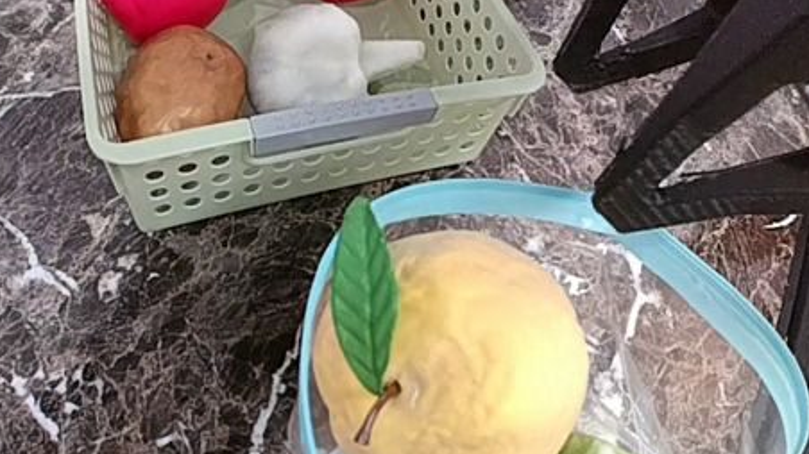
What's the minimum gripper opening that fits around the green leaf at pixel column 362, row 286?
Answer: 1.5 cm.
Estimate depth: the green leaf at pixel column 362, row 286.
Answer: 14.4 cm.
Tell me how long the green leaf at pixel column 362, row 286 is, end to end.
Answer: 4.5 cm.
